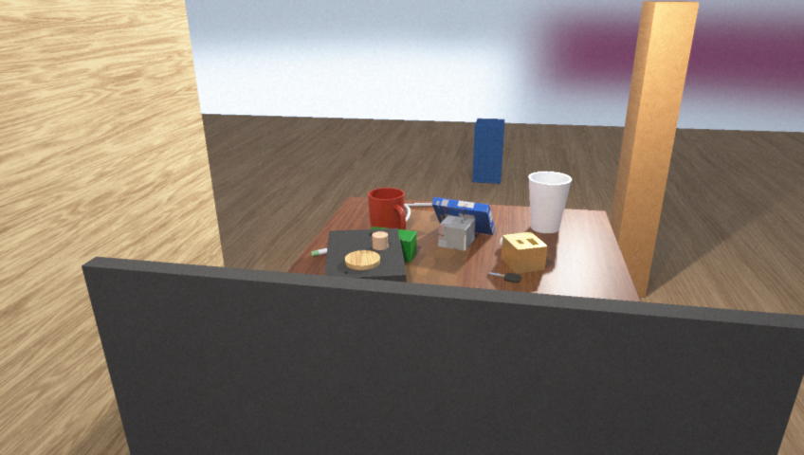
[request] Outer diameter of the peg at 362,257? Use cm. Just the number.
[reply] 5.3
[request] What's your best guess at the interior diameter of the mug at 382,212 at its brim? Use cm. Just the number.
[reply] 6.5
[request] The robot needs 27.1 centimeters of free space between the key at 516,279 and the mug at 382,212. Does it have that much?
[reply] No
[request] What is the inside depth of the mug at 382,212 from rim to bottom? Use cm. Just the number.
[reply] 8.3
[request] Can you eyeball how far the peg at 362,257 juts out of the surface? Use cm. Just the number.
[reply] 0.7
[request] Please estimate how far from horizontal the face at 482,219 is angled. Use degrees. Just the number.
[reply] 52
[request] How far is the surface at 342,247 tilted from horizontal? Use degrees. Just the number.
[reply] 0
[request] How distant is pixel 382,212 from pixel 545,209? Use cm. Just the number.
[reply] 32.0
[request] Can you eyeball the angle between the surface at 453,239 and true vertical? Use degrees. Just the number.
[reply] 0
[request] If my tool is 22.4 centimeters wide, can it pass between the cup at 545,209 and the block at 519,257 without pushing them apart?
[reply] No
